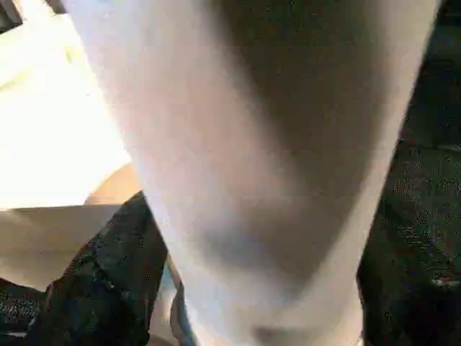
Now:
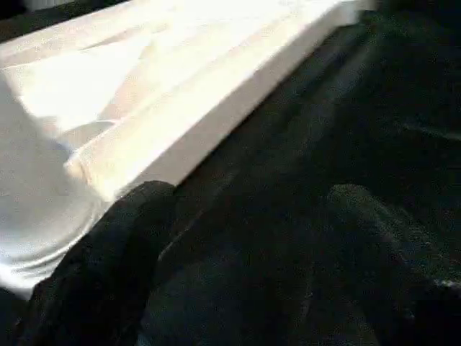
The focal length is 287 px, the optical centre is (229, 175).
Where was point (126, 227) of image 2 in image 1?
on the gripper
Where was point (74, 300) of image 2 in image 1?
on the gripper
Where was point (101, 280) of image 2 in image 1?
on the gripper
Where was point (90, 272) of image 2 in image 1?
on the gripper
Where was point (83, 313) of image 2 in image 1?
on the gripper
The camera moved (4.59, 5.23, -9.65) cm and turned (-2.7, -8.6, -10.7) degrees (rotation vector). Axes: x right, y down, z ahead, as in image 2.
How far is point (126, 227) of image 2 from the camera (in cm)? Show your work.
In image 1: it moves with the camera, so can't triangulate
Depth ≈ 7.8 cm
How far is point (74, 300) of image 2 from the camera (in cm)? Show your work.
In image 1: it moves with the camera, so can't triangulate
Depth ≈ 6.2 cm
